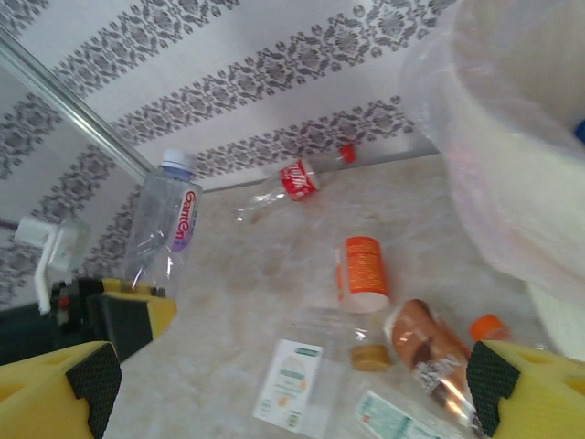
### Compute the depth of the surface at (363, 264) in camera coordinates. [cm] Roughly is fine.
about 42 centimeters

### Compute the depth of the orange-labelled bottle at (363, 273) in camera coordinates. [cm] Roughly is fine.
about 41 centimeters

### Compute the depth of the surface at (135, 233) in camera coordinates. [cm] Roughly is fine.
about 34 centimeters

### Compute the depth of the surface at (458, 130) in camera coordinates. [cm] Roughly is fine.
about 14 centimeters

